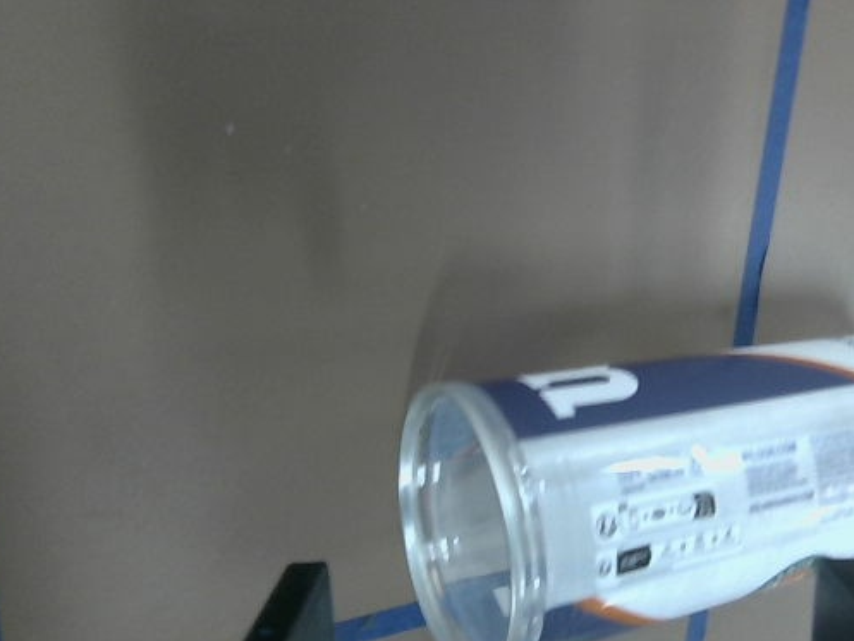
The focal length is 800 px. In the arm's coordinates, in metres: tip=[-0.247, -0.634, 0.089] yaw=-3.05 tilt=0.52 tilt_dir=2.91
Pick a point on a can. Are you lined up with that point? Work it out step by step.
Can: at (593, 502)
Where the gripper would land: (488, 494)
Error right in the image ≈ 0.025 m
Error up in the image ≈ -0.005 m
Image right, in the arm's axes = (cos(yaw), sin(yaw)) = (cos(-3.05), sin(-3.05)) = (-0.996, -0.091)
Image up, in the arm's axes = (-sin(yaw), cos(yaw)) = (0.091, -0.996)
Move = error right × image right + error up × image up = 0.025 × (-0.996, -0.091) + (-0.005) × (0.091, -0.996) = (-0.025, 0.003) m
Target = tip + move = (-0.247, -0.634) + (-0.025, 0.003) = (-0.272, -0.631) m
Length of the move = √((-0.025)² + 0.003²) = 0.025 m
Lined up (within 0.02 m)? 0.025 ≥ 0.02, so no
